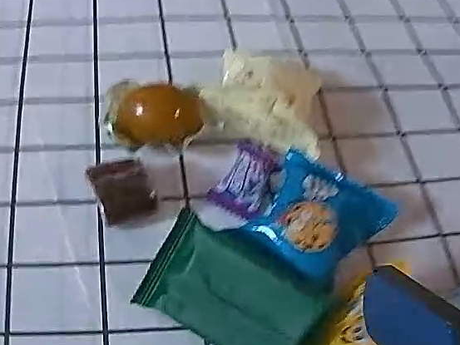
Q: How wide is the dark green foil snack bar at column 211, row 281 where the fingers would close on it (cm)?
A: 4.9
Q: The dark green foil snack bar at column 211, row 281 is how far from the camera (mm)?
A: 281
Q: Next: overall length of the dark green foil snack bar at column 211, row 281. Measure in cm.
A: 8.6
